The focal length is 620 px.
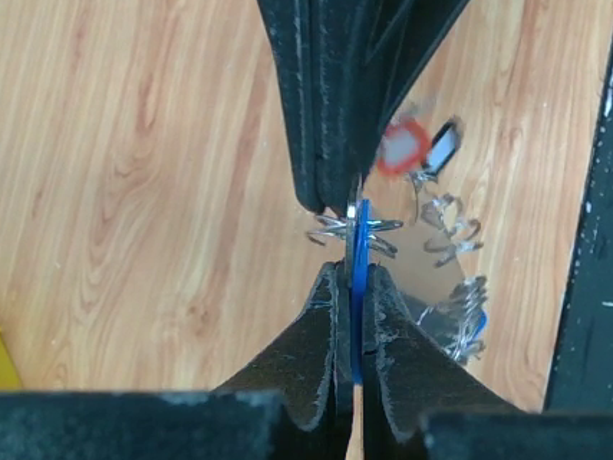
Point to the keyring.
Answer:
(358,240)

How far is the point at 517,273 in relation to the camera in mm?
450

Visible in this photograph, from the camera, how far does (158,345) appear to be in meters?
0.519

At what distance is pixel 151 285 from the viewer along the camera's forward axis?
52.4cm

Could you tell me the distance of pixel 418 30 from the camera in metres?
0.167

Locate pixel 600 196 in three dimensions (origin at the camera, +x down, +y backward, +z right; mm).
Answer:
(-25, -437, 216)

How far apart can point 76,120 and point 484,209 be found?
13.96 inches

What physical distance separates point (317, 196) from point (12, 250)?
0.478 m

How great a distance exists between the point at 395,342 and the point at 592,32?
43.9cm

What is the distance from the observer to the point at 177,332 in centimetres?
51.6

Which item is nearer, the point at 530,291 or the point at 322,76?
the point at 322,76

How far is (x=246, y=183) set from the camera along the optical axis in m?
0.510

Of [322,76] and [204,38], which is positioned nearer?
[322,76]

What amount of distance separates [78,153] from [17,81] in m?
0.093

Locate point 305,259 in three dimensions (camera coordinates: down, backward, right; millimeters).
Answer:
(23, -493, 0)

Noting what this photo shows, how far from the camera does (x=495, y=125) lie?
1.514 feet

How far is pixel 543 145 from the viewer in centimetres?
45.1
